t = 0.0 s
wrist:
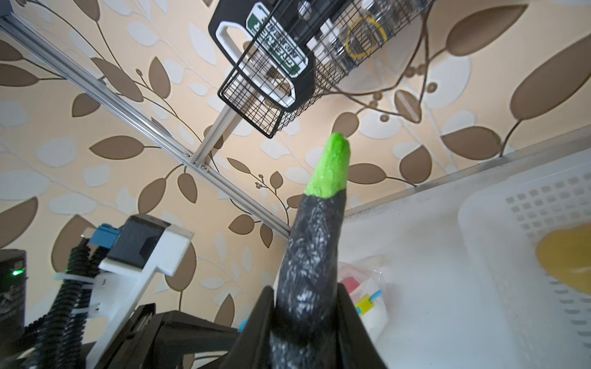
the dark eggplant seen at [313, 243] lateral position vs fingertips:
0.005 m to the right
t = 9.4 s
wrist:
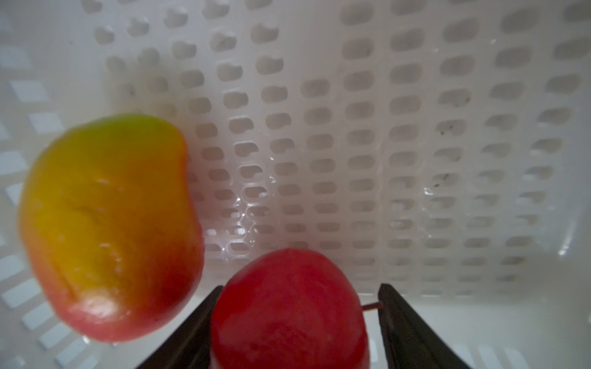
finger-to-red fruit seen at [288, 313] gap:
0.033 m
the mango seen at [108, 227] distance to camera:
0.061 m
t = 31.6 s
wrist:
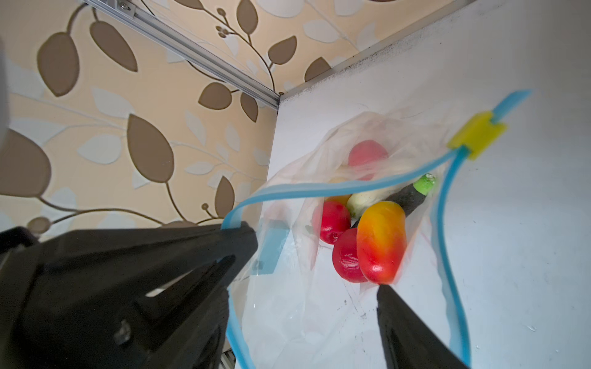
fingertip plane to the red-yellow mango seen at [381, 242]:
0.090 m
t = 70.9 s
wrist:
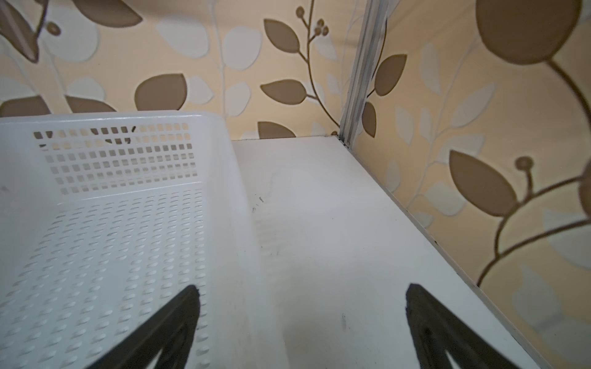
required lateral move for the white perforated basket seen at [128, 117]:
left
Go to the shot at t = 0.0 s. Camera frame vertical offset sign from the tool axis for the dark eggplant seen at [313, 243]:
up
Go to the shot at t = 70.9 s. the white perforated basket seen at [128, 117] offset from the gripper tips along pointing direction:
0.219 m
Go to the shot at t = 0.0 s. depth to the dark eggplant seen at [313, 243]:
0.071 m
